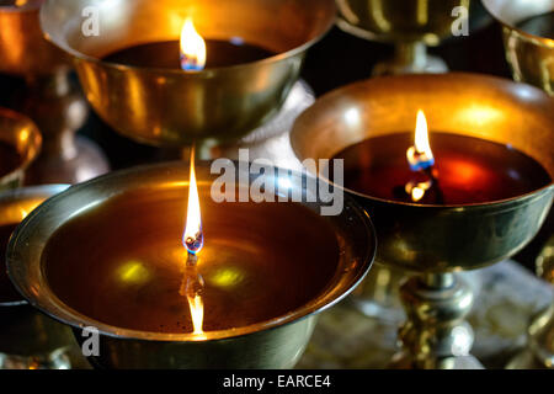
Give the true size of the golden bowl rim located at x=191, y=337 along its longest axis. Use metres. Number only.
0.093
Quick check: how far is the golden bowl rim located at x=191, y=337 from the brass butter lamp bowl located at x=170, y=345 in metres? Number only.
0.009
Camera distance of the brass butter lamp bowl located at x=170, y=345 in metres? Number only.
0.357
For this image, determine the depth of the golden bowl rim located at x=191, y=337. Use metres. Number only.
0.351
